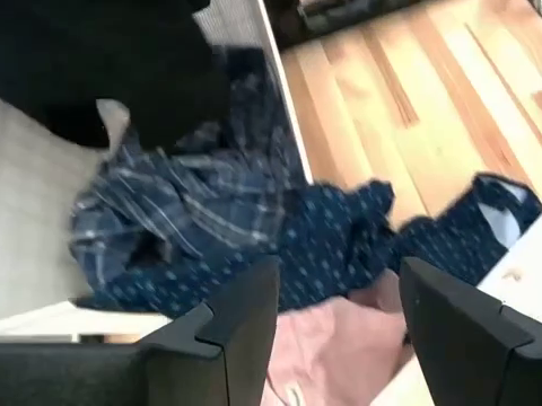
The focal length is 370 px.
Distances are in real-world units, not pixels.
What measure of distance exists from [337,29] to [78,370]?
2.149 feet

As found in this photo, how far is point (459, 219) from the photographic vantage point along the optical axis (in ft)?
1.365

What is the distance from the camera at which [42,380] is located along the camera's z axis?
37 mm

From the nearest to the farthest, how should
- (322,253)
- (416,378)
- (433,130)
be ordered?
(416,378) → (322,253) → (433,130)

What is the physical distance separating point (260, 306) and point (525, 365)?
0.048 m

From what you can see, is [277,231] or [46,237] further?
[46,237]

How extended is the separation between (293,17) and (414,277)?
1.880 ft

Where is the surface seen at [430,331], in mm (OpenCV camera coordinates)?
(36, 29, 80)

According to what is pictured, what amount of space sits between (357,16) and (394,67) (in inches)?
4.49

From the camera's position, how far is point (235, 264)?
25.6 cm

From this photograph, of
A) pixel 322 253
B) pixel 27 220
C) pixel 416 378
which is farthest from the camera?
pixel 27 220

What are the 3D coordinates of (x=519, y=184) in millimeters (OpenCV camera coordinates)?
(306, -23, 420)

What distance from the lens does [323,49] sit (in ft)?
1.958

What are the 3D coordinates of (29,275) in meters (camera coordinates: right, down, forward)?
(-0.210, 0.064, 0.339)

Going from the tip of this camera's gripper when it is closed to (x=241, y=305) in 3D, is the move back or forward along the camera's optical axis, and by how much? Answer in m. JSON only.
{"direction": "back", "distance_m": 0.036}

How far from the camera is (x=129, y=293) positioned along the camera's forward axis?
0.869 feet

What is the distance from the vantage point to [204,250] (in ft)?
0.875

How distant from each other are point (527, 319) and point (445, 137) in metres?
0.471

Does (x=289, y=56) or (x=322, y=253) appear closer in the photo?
(x=322, y=253)

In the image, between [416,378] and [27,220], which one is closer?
[416,378]

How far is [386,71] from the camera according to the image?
546 millimetres

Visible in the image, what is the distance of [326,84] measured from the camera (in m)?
0.567

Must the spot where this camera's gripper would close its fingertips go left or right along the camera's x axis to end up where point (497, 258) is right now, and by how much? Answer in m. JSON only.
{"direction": "right", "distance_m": 0.228}

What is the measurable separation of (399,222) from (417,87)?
0.709ft

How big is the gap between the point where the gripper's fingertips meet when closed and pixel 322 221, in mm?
145

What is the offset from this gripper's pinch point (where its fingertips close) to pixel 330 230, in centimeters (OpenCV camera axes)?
(2.1, -0.1, 14.7)

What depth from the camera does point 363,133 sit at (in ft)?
1.686
